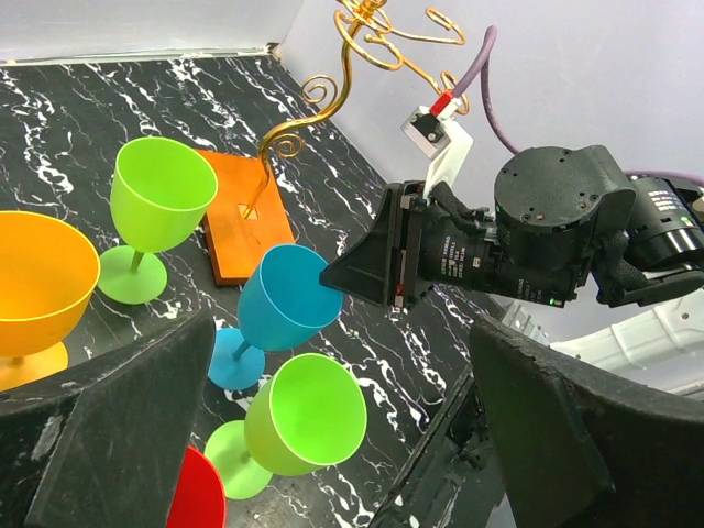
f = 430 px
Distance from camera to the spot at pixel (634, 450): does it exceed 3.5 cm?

Yes

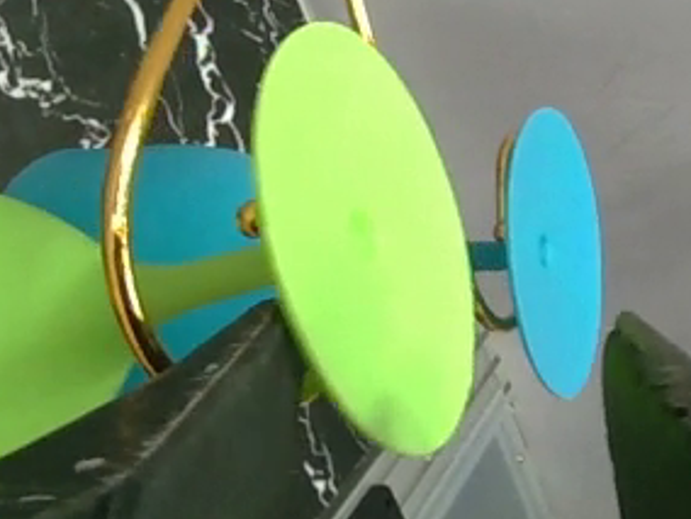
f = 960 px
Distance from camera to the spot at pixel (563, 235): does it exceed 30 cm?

No

